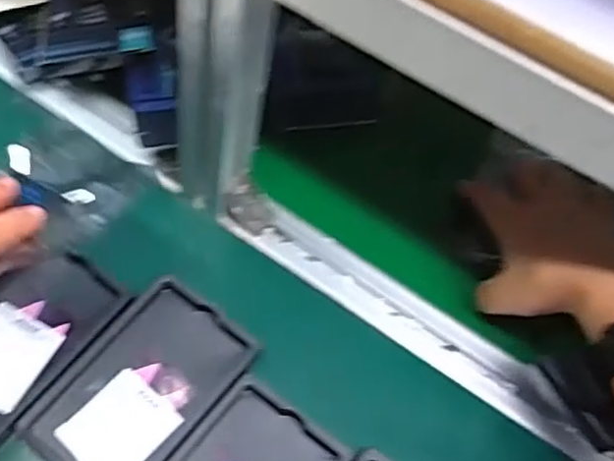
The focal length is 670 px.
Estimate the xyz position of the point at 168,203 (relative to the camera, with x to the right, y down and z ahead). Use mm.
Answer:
(-111, -19, 529)

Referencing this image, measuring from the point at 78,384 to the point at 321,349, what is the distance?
0.190 m

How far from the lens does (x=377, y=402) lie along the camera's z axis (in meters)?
0.510

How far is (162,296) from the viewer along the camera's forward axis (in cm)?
48.4

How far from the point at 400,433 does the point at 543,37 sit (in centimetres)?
28.1

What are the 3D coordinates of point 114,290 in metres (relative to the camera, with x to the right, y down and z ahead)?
(-0.141, 0.044, 0.474)

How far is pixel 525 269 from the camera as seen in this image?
49.2cm

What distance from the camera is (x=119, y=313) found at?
469mm

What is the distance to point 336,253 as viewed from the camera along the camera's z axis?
0.543 metres

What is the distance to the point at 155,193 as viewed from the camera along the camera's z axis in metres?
0.529

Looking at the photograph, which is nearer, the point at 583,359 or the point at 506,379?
the point at 583,359

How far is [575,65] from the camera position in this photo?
1.147ft

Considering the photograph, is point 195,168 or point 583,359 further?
point 195,168

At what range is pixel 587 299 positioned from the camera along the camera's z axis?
1.458 feet

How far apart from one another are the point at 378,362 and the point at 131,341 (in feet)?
0.611

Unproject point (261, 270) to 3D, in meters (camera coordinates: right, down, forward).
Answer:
(-0.038, 0.034, 0.531)

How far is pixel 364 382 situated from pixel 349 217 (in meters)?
0.142

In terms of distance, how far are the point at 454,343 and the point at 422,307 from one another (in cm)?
3.5

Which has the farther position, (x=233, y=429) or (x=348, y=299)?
(x=348, y=299)

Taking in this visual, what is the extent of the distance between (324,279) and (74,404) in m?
0.214

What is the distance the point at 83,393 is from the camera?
43.5cm
